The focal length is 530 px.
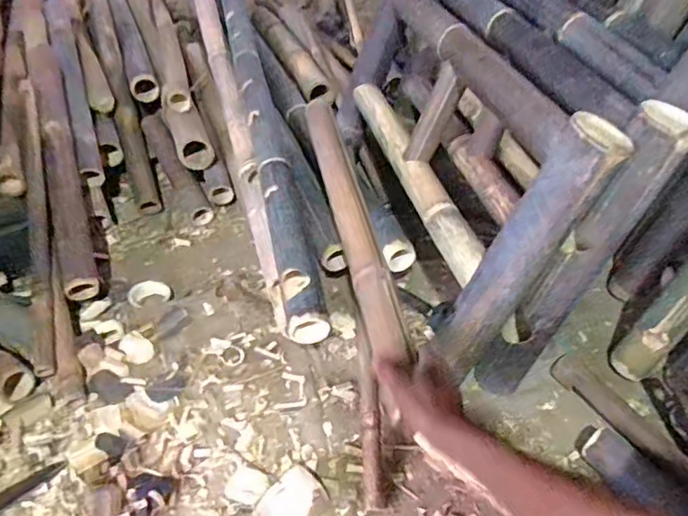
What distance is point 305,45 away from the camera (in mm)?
1451

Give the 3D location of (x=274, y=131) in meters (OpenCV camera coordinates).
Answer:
(-0.139, -0.258, 1.123)

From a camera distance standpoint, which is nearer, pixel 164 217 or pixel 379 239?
pixel 379 239

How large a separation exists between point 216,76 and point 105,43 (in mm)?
314

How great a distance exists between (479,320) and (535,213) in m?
0.161

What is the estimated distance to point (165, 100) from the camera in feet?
3.969

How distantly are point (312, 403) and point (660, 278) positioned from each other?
65.5cm

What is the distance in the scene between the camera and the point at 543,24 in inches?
33.87

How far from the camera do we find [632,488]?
2.232 ft

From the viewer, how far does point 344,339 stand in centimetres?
91.6

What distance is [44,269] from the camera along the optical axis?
93.0 cm

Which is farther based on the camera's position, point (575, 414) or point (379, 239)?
point (379, 239)

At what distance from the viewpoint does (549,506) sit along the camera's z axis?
436 millimetres

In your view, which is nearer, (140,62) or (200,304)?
(200,304)

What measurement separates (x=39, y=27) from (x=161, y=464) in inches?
43.60

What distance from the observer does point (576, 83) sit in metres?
0.675

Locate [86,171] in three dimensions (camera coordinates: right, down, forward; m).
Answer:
(-0.512, -0.171, 1.125)

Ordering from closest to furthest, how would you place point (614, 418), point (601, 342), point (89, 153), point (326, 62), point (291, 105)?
point (614, 418)
point (601, 342)
point (89, 153)
point (291, 105)
point (326, 62)

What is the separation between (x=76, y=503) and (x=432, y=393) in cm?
50.4

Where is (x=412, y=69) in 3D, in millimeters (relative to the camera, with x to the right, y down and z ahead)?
(146, -393, 1128)

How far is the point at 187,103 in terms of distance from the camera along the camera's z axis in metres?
1.188

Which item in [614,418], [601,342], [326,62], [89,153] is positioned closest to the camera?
[614,418]

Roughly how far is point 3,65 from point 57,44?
134 mm
